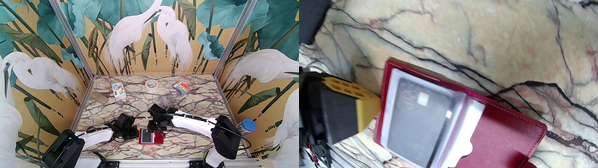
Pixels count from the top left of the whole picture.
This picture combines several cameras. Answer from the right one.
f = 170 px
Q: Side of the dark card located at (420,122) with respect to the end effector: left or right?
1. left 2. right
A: 1.
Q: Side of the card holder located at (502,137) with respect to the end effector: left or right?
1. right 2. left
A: 1.
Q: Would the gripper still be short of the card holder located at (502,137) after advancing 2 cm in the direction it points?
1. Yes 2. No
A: 1.
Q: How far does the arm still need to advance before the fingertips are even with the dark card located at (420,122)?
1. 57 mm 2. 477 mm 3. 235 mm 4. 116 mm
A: 1.
